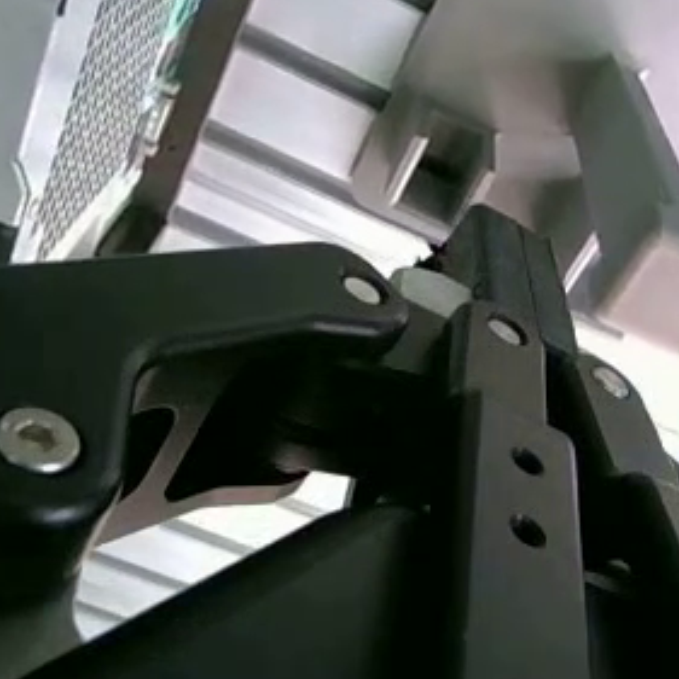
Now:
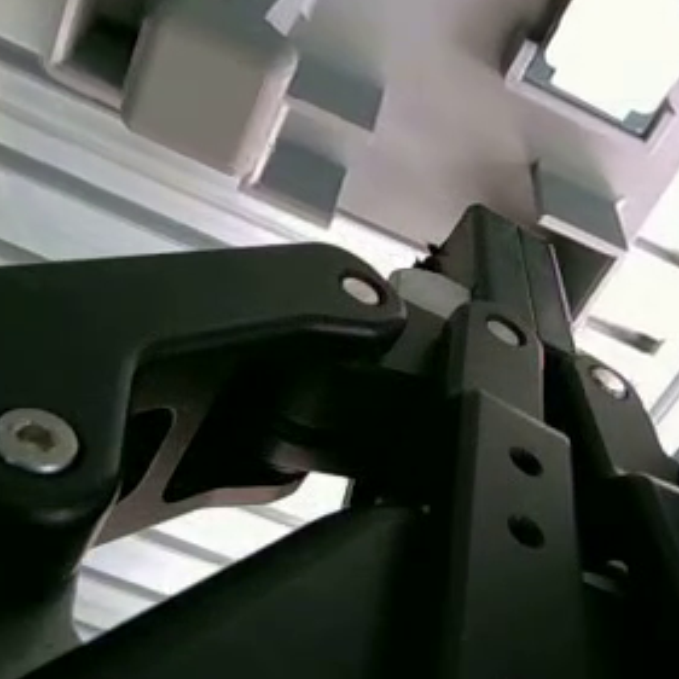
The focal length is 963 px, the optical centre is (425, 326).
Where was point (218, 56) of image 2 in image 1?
out of view
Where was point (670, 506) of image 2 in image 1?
on the gripper
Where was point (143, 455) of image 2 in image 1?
on the gripper
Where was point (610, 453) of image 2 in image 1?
on the gripper
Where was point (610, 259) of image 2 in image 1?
out of view
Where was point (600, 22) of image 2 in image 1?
out of view
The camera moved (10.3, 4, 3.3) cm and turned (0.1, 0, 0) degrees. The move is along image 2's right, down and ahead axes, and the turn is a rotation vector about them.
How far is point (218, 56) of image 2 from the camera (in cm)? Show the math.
Same point in image 1: out of view, so can't triangulate
Estimated depth ≈ 18.9 cm
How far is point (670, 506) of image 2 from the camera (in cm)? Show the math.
Same point in image 1: it moves with the camera, so can't triangulate
Estimated depth ≈ 9.7 cm
